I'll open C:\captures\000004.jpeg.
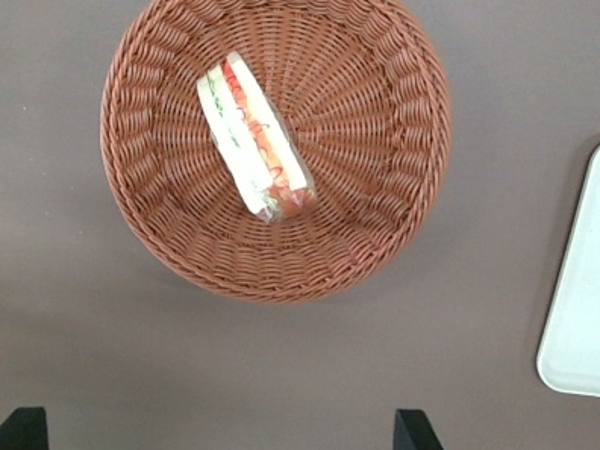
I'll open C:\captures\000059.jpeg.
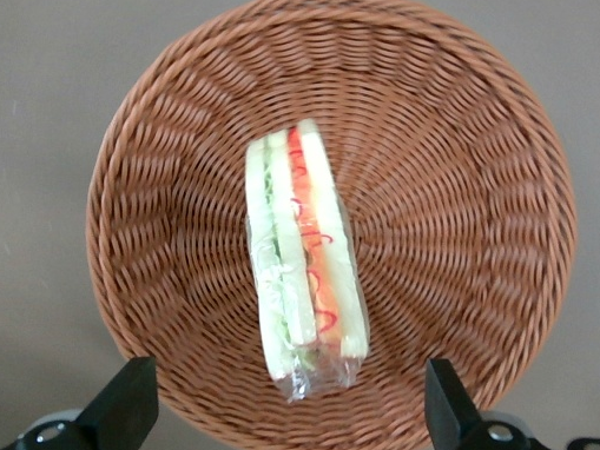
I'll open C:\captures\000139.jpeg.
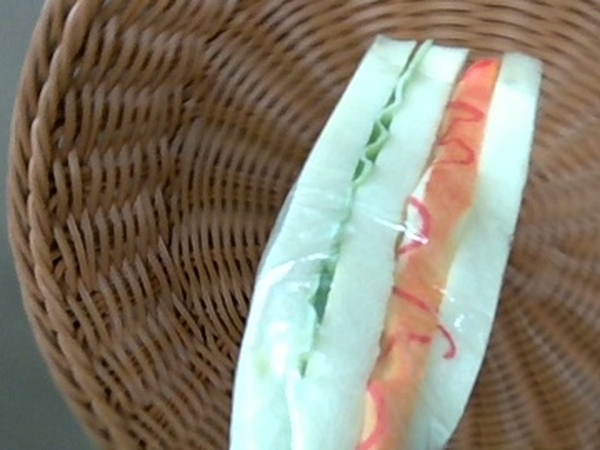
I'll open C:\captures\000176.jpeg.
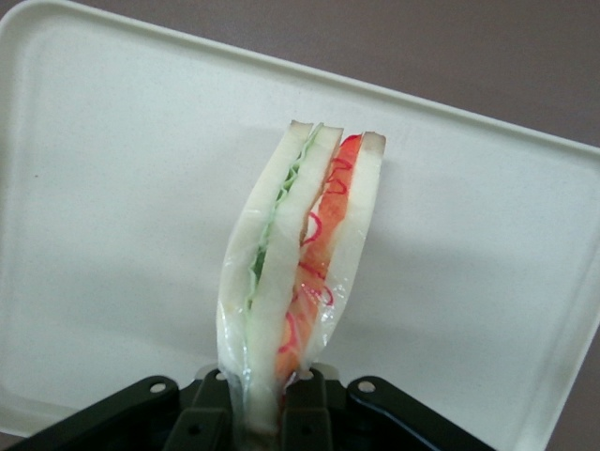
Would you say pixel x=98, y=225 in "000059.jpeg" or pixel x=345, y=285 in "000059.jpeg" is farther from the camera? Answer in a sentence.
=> That would be pixel x=98, y=225 in "000059.jpeg".
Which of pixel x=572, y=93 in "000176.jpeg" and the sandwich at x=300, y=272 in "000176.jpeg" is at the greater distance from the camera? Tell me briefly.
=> Probably pixel x=572, y=93 in "000176.jpeg".
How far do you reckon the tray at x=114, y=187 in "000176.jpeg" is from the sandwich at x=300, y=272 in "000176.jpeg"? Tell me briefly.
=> Around 153 mm.
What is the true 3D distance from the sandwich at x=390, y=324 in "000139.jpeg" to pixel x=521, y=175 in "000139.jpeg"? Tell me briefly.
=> roughly 45 mm
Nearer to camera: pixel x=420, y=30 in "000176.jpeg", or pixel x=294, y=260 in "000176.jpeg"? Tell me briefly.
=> Pixel x=294, y=260 in "000176.jpeg", I think.
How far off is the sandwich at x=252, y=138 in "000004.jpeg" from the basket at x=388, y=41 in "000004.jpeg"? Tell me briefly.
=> About 147 mm apart.
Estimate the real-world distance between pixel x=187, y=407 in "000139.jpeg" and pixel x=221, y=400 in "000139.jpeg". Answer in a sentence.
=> The distance is about 14 mm.
